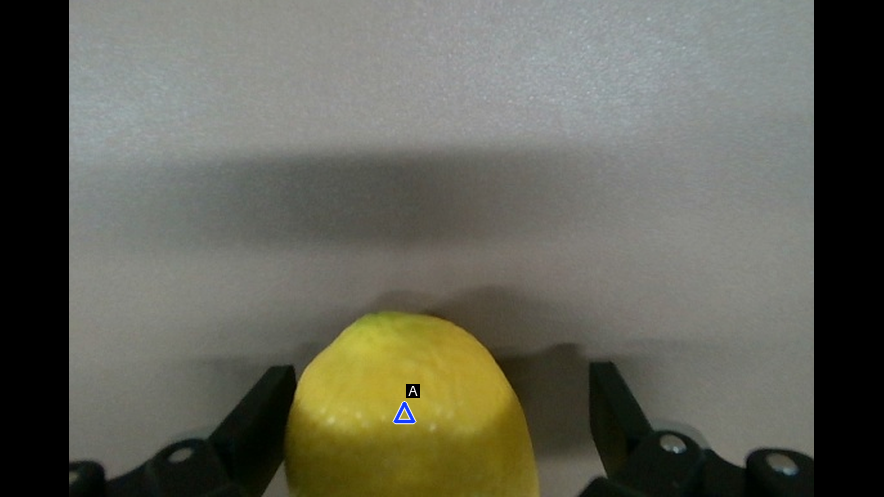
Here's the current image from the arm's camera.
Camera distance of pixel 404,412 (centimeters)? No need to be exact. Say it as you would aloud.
Twelve centimetres
